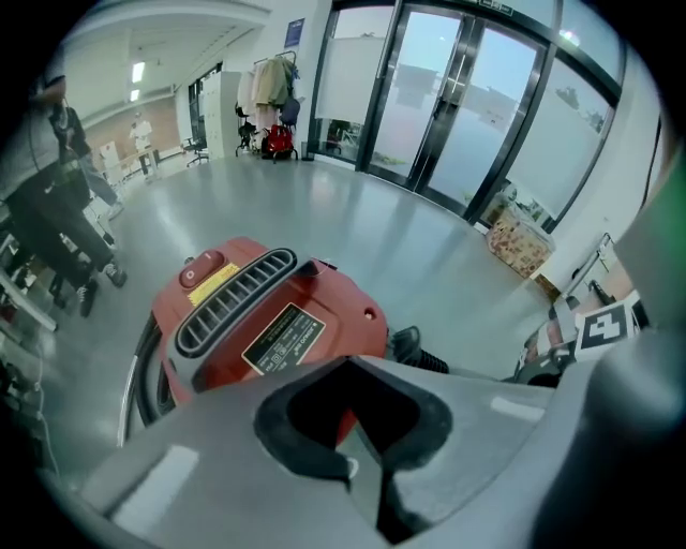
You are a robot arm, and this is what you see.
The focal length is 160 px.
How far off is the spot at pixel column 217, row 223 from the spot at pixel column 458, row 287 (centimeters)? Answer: 146 centimeters
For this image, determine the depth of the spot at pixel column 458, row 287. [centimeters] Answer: 79 centimeters
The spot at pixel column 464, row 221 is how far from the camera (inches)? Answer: 61 inches
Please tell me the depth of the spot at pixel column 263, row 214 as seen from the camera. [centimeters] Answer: 93 centimeters
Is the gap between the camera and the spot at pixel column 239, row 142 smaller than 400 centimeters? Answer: yes
